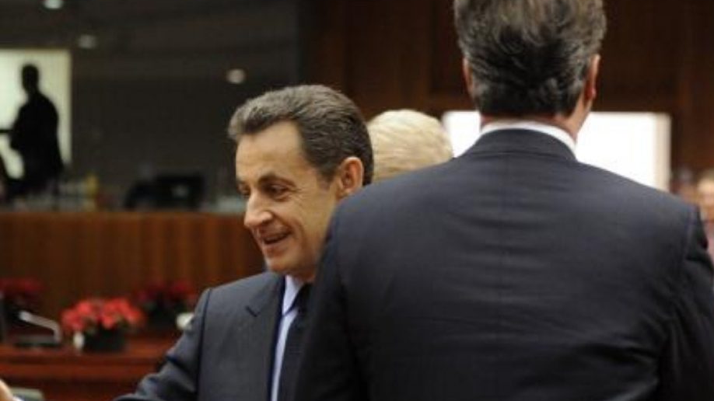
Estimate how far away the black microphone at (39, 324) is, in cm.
900.8
